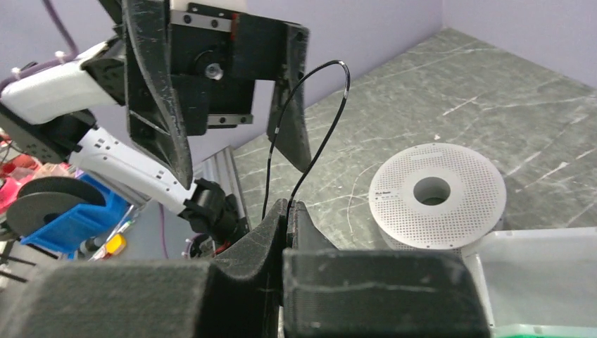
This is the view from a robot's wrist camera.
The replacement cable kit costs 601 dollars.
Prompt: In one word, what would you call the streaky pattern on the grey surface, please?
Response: Marbled

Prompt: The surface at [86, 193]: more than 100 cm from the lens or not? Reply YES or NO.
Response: NO.

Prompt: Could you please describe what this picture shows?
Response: A gripper in the foreground holds a thin dark cable loop near another robot arm, with a white spool and a pale bin on a grey veined surface behind them.

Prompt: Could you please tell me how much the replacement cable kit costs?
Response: The replacement cable kit costs 601 dollars.

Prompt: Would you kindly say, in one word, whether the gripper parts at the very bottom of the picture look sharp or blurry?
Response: Blurry

